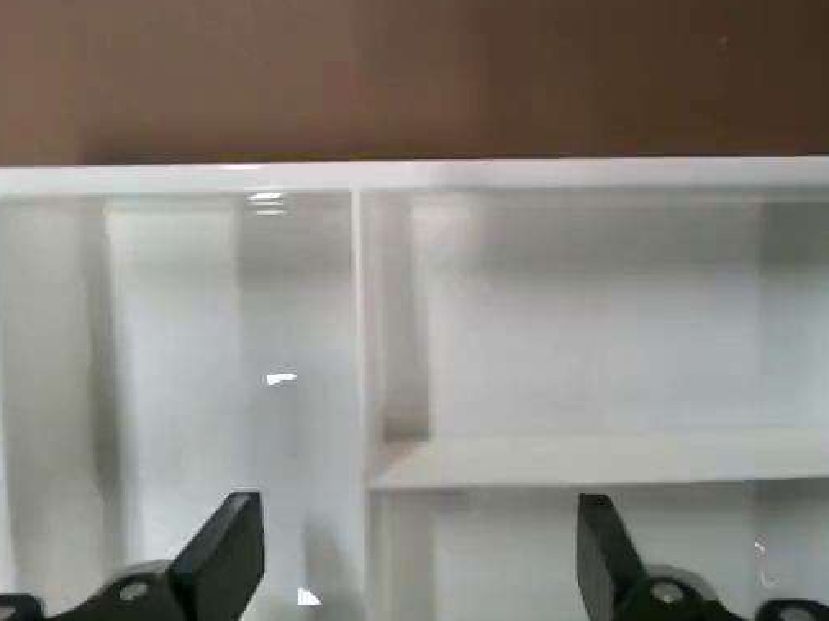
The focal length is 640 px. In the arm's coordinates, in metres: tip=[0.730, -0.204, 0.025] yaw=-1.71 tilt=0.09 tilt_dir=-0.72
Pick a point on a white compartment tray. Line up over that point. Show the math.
White compartment tray: pixel (423, 353)
Where the gripper would land: (424, 484)
Gap right in the image ≈ 0.000 m
Gap up in the image ≈ 0.037 m
Image right, in the arm's axes = (cos(yaw), sin(yaw)) = (cos(-1.71), sin(-1.71)) = (-0.139, -0.990)
Image up, in the arm's axes = (-sin(yaw), cos(yaw)) = (0.990, -0.139)
Move = gap right × image right + gap up × image up = 0.000 × (-0.139, -0.990) + 0.037 × (0.990, -0.139) = (0.037, -0.005) m
Goal = tip + move = (0.730, -0.204) + (0.037, -0.005) = (0.767, -0.209) m
Distance to move = √(0.037² + (-0.005)²) = 0.037 m
Lined up to begin with (within 0.02 m)? 0.037 ≥ 0.02, so no
